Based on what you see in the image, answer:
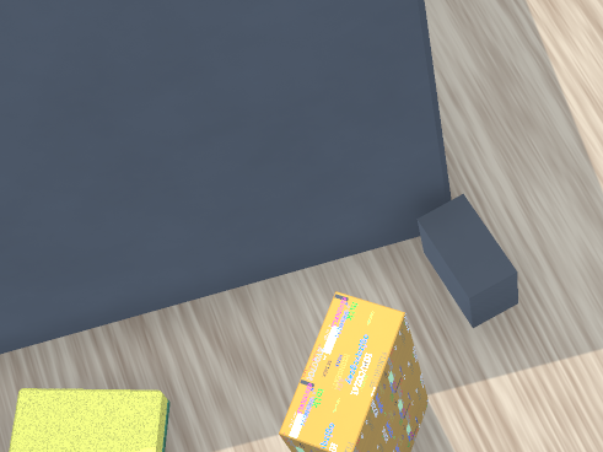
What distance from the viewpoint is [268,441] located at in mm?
833

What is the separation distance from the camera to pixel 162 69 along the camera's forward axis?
62.6 centimetres

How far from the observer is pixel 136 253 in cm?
80.4

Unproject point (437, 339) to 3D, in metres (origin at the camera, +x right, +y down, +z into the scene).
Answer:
(0.097, 0.081, 0.844)

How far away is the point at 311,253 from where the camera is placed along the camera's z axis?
86.6 centimetres

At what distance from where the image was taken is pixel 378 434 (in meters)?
0.69

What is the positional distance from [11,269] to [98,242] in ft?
0.21

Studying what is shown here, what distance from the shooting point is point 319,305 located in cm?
87.1

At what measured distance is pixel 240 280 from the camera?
2.885ft

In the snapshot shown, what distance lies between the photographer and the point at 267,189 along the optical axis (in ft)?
2.52

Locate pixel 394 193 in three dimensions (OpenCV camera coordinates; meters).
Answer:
(0.064, -0.022, 0.812)

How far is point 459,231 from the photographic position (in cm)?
81.3

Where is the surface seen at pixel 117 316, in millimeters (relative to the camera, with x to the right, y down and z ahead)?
(-141, 69, 886)
